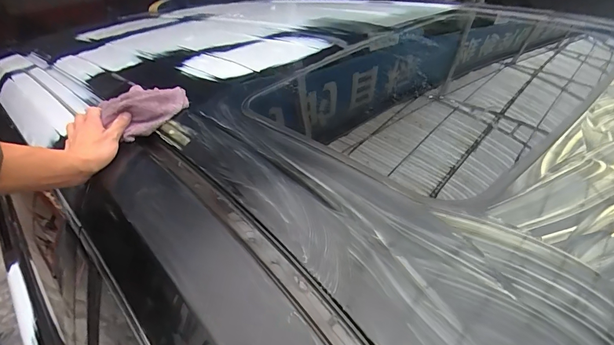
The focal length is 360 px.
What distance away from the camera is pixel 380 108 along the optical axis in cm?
174.1

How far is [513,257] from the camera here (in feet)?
1.240

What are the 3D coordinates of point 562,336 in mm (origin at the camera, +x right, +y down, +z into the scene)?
(226, 145, 321)

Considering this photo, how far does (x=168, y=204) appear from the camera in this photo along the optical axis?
477 mm

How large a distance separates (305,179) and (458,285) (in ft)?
0.715

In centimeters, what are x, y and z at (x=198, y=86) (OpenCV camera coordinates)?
(-25.2, -20.0, 84.4)

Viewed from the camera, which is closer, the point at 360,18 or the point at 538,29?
the point at 360,18

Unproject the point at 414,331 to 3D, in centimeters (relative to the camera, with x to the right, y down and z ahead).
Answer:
(9.6, 14.3, 32.6)

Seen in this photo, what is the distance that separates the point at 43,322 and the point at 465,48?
204.9 centimetres

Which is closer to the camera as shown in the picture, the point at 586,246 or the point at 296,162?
the point at 586,246

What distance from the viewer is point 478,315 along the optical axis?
1.108 ft

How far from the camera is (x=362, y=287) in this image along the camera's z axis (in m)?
0.358

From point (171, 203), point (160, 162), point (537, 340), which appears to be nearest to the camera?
point (537, 340)

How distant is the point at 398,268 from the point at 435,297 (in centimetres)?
4.3

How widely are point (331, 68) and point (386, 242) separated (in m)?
1.215

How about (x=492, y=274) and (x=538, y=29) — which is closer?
(x=492, y=274)

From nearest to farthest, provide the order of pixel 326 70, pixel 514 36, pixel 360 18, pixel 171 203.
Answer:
1. pixel 171 203
2. pixel 360 18
3. pixel 326 70
4. pixel 514 36

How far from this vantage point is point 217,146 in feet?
1.825

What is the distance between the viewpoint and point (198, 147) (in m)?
0.568

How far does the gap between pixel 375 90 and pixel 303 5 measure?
67.8 centimetres

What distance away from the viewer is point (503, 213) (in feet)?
1.369

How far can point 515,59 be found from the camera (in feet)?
5.919

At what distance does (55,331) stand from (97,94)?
63.5 cm
